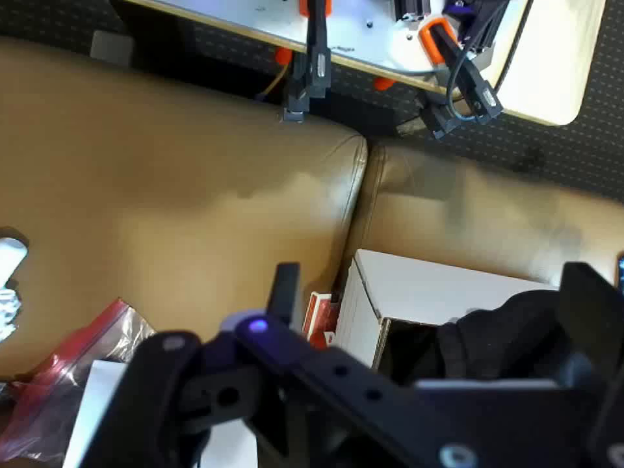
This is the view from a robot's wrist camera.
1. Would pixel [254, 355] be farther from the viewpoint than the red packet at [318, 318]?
no
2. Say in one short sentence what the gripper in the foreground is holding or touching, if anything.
The gripper doesn't appear to be holding anything.
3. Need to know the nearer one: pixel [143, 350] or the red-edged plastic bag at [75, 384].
pixel [143, 350]
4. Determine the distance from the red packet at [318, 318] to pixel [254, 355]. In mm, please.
around 622 mm
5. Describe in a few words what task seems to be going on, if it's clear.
Unclear; perhaps handling items on a couch
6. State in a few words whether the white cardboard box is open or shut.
Open
